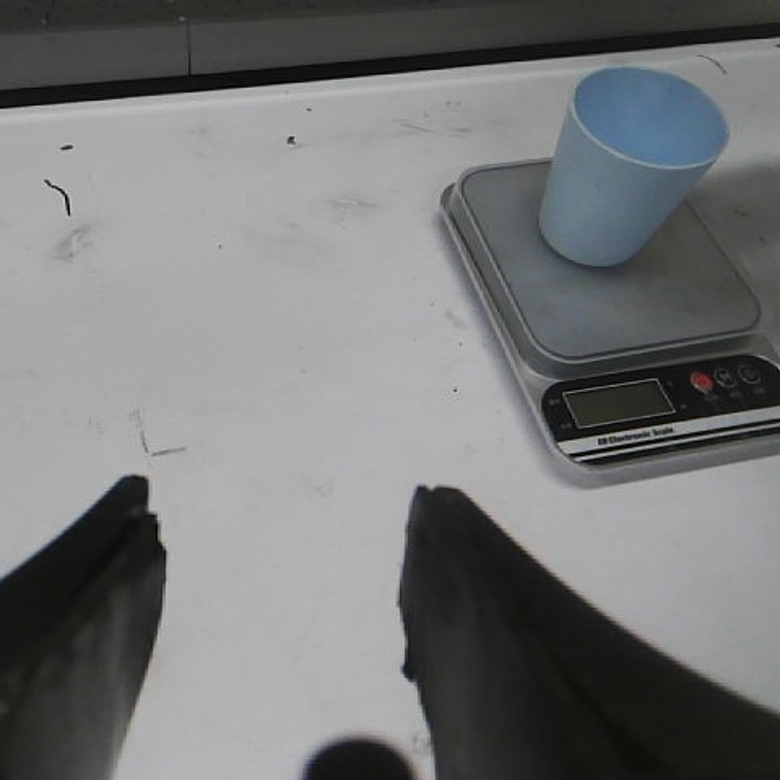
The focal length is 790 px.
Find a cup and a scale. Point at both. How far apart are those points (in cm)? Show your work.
Cup: at (644, 130), depth ≈ 41.2 cm
Scale: at (650, 374), depth ≈ 41.7 cm
Difference in the image plane ≈ 12.5 cm
Depth difference = 41.7 - 41.2 = 0.5 cm
Total distance = sqrt(difference in the image plane^2 + depth difference^2) = sqrt(12.5^2 + 0.5^2) = 12.5 cm
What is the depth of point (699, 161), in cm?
38.3
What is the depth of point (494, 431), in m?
0.415
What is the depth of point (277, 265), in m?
0.471
